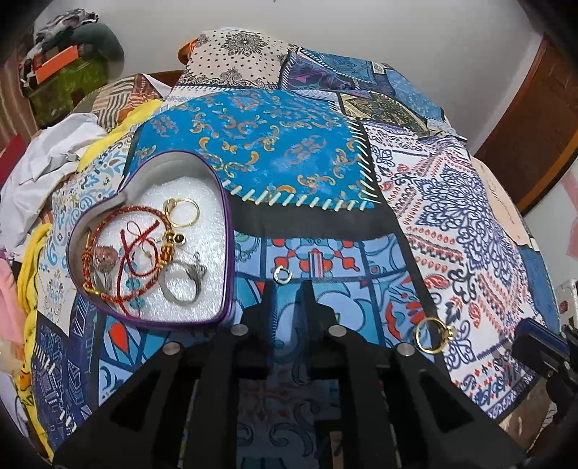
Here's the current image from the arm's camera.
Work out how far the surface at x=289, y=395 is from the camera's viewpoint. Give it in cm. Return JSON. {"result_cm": 9.0}
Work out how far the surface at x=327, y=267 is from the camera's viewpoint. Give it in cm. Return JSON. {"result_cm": 13.7}
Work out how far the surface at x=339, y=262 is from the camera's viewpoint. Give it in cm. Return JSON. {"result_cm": 13.9}
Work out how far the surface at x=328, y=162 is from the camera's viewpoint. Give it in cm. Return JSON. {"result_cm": 18.8}
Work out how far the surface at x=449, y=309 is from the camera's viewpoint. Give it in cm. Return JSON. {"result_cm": 9.4}
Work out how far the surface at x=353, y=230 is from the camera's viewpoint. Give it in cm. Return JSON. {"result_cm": 15.7}
